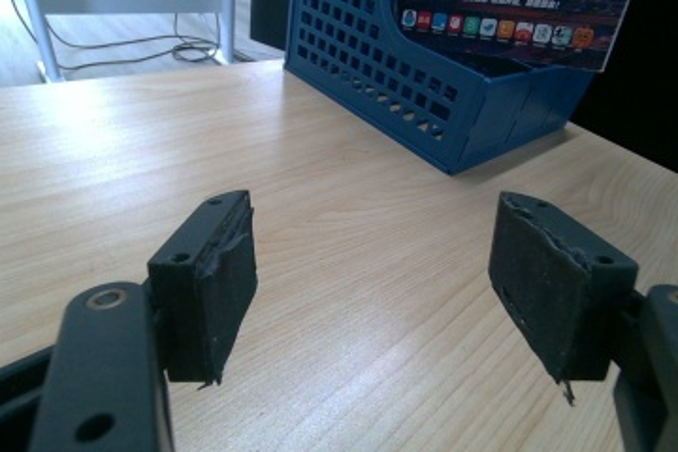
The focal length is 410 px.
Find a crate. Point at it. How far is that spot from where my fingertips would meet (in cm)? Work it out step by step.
Where the fingertips would meet: pixel (366, 208), depth ≈ 10.8 cm
Crate: pixel (460, 115), depth ≈ 34.0 cm
Forward = object depth - fingertip depth = 34.0 - 10.8 = 23.2 cm
Right of the fingertips ≈ 8.9 cm
Down from the fingertips ≈ -8.7 cm
Distance = sqrt(forward^2 + right^2 + down^2) = sqrt(23.2^2 + 8.9^2 + (-8.7)^2) = 26.3 cm
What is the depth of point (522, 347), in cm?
23.5
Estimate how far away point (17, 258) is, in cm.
21.6
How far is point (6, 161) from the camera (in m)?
0.272
